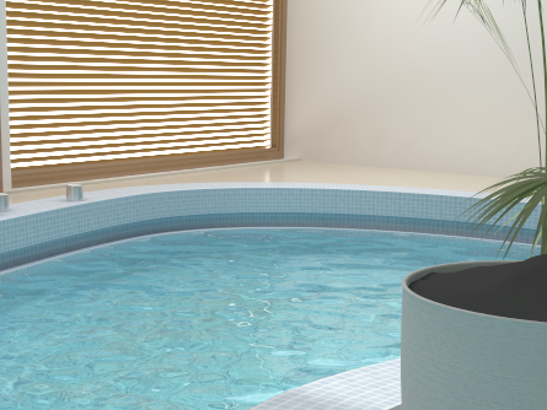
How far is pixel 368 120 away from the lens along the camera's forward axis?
11.8 meters

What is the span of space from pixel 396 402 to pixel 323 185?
5850mm

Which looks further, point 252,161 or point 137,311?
point 252,161

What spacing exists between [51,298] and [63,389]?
1.74m

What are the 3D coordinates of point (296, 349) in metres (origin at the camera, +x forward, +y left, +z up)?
(5.17, -0.11, -0.69)

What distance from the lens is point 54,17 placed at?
378 inches

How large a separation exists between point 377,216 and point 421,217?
385 millimetres

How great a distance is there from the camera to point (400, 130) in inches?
455

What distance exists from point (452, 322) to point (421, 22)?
9.59 metres

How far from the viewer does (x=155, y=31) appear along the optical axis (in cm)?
1070

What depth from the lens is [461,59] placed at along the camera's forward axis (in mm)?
11109

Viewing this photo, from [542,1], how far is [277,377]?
700cm

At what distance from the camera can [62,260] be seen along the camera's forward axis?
730cm

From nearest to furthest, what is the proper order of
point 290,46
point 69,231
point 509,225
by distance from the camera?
point 69,231 < point 509,225 < point 290,46

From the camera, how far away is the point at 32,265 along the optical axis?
711cm

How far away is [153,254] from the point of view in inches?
299

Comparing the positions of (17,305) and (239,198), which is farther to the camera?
(239,198)

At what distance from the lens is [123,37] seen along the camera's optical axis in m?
10.3

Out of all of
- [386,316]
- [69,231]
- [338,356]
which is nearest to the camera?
[338,356]

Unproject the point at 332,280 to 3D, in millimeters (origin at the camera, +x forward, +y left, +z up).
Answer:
(6844, -371, -476)

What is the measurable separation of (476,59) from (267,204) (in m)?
3.32

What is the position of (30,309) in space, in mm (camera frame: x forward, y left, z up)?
(5873, 1290, -563)

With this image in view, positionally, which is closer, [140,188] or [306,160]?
[140,188]
